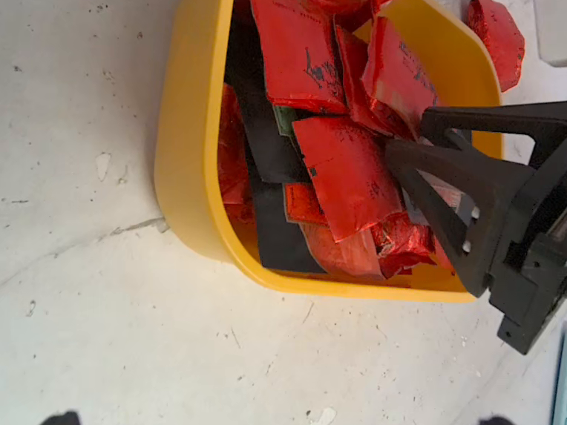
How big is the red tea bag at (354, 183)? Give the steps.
Physical size: about 5.2 cm
Edge pixels: (327, 117), (371, 226)
Apparent size = sqrt((371 - 327)^2 + (226 - 117)^2) = 118 px
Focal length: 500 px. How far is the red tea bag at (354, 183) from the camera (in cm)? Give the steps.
Distance from the camera = focal length * physical size / apparent size = 500 * 5.2 / 118 = 22.0 cm
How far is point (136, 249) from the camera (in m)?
0.231
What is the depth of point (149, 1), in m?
0.245
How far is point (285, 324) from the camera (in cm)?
29.0
